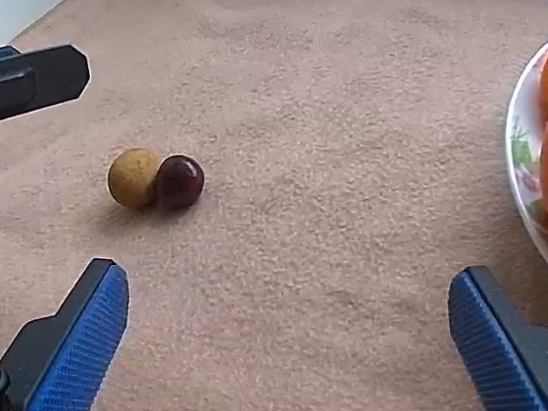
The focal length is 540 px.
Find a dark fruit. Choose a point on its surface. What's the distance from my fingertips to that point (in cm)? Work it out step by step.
Where the fingertips would meet: at (288, 279), depth ≈ 12.9 cm
Dark fruit: at (181, 176), depth ≈ 23.8 cm
Forward = object depth - fingertip depth = 23.8 - 12.9 = 10.9 cm
Right of the fingertips ≈ -4.7 cm
Down from the fingertips ≈ -1.6 cm
Total distance = √(forward² + right² + down²) = √(10.9² + (-4.7)² + (-1.6)²) = 12.0 cm
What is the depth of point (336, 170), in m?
0.234
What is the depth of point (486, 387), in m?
0.086
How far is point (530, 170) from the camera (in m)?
0.169
